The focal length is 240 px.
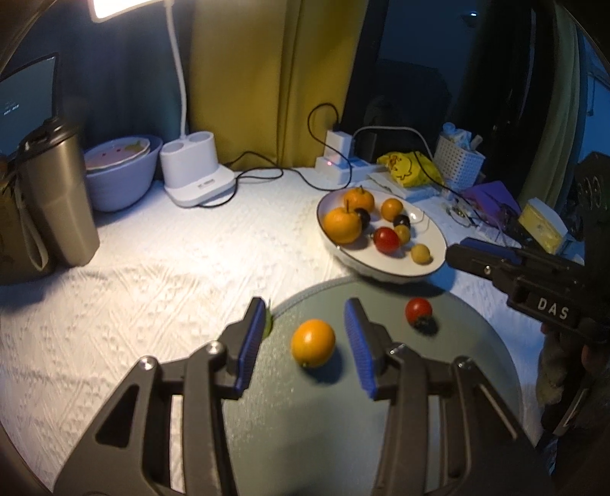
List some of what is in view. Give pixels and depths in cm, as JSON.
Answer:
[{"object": "white plate", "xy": [438, 245], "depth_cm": 27.6}, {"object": "dark round tray", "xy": [469, 344], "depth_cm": 18.8}, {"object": "tomato", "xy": [419, 310], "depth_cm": 19.2}, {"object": "orange", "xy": [312, 342], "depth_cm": 15.4}]

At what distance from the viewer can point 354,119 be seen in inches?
18.06

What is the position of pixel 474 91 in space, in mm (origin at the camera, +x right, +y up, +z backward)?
(667, 602, -568)

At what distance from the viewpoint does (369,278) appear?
247 mm

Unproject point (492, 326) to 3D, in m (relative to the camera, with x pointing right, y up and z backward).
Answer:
(0.238, -0.100, -0.209)

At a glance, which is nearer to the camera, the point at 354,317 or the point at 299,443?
the point at 354,317

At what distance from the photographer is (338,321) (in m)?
0.202

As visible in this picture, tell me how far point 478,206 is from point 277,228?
41.8cm

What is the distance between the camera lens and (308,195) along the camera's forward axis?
36.7 cm

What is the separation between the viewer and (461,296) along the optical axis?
0.795ft

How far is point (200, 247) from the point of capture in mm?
248

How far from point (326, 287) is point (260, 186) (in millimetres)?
214

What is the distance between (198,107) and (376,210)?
12.83 inches

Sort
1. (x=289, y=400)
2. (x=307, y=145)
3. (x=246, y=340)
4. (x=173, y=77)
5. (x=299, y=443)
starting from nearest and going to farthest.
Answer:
(x=246, y=340) < (x=299, y=443) < (x=289, y=400) < (x=173, y=77) < (x=307, y=145)

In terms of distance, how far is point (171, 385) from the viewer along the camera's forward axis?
0.063m

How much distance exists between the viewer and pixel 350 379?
0.162 m

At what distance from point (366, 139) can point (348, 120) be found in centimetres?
7.8

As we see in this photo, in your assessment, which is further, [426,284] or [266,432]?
[426,284]
